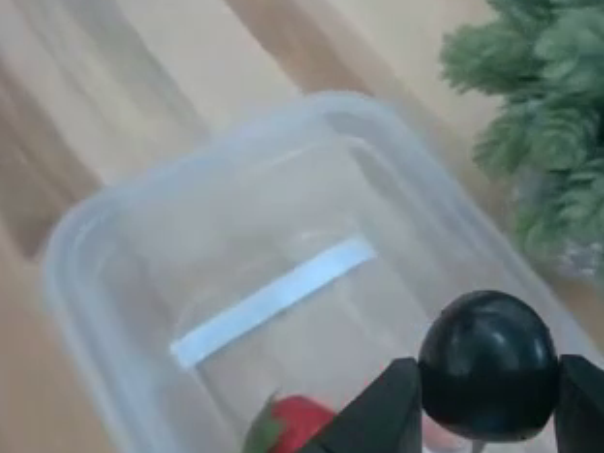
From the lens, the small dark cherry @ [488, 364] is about 95 mm away.
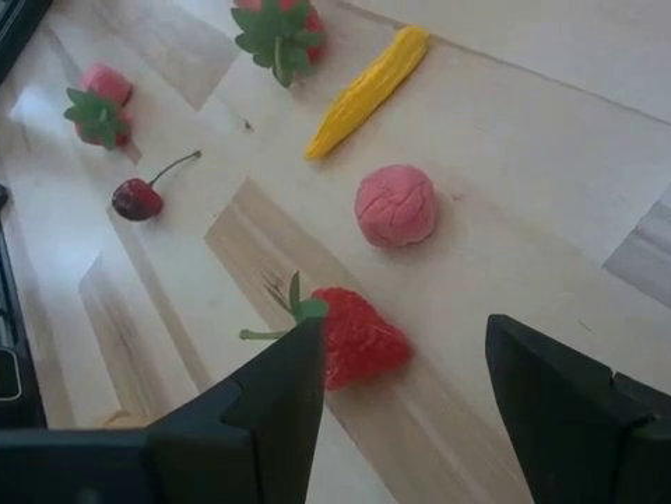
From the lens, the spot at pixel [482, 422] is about 126 mm away.
